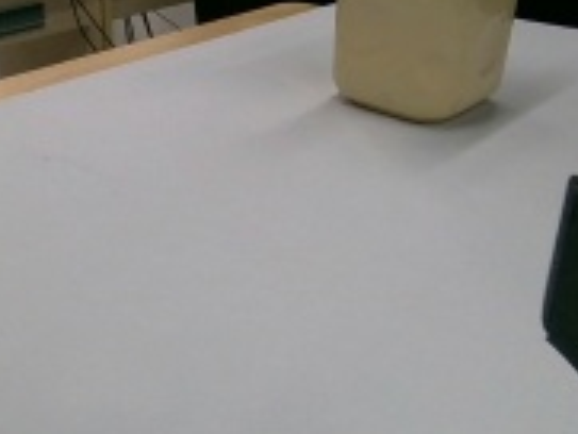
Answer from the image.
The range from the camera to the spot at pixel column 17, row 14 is 1.475 metres.
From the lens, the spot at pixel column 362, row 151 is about 0.385 metres away.
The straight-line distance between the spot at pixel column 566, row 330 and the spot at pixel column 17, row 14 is 1.595 metres.
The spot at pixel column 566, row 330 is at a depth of 0.100 metres.
